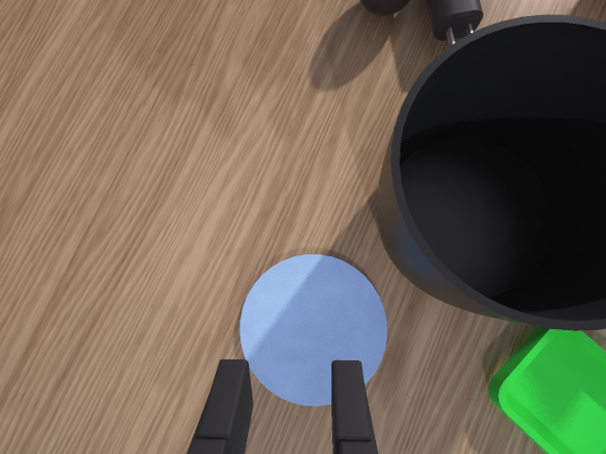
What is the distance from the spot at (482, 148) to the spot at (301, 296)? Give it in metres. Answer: 0.15
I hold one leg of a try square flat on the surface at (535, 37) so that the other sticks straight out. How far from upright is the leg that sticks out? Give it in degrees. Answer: 90
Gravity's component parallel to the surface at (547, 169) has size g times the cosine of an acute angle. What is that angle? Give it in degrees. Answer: 8
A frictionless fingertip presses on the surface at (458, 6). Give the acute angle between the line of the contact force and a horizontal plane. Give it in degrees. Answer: 90
